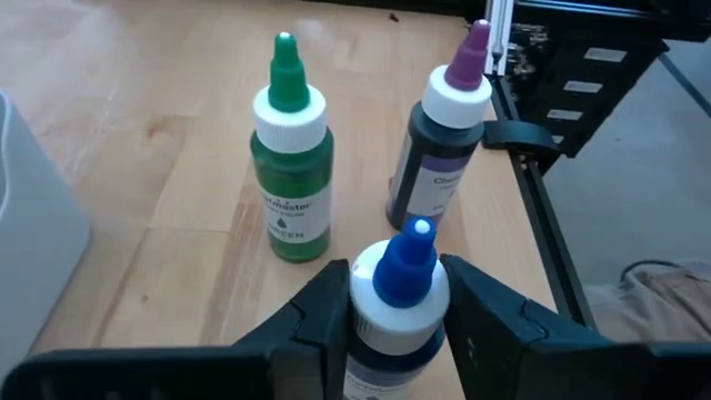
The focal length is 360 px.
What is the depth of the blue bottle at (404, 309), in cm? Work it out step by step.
Actual span ~ 2.2 cm
Edge pixels: (355, 307), (446, 312)
Apparent span = sqrt((446 - 355)**2 + (312 - 307)**2) = 91 px
Distance = focal length * actual span / apparent span = 360 * 2.2 / 91 = 8.7 cm
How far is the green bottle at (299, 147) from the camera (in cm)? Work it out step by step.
Actual span ~ 3.4 cm
Edge pixels: (250, 147), (333, 147)
Apparent span = 333 - 250 = 83 px
Distance = focal length * actual span / apparent span = 360 * 3.4 / 83 = 14.7 cm
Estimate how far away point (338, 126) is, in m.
0.284
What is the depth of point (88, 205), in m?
0.218
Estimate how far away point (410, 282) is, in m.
0.081
